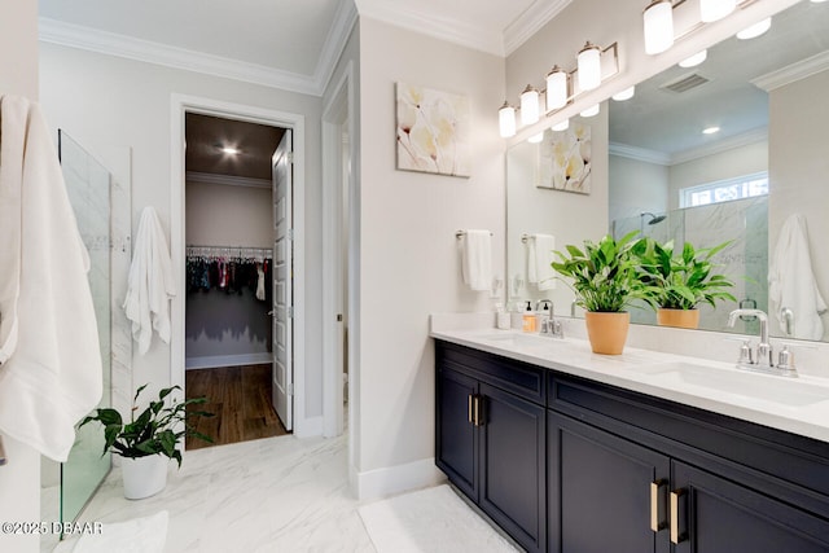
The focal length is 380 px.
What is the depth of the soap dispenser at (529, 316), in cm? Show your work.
Endpoints: (529, 300), (529, 332)
Actual span ≈ 19.0 cm
Span in the image = 332 - 300 = 32 px
Distance = focal length · actual span / span in the image = 380 · 19.0 / 32 = 225.6 cm
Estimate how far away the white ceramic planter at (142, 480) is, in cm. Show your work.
Endpoints: (121, 476), (168, 476)
Actual span ≈ 25.8 cm
Span in the image = 168 - 121 = 47 px
Distance = focal length · actual span / span in the image = 380 · 25.8 / 47 = 208.6 cm
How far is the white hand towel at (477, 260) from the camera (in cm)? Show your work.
Endpoints: (477, 229), (478, 291)
Actual span ≈ 37.4 cm
Span in the image = √((478 - 477)² + (291 - 229)²) = 62 px
Distance = focal length · actual span / span in the image = 380 · 37.4 / 62 = 229.2 cm
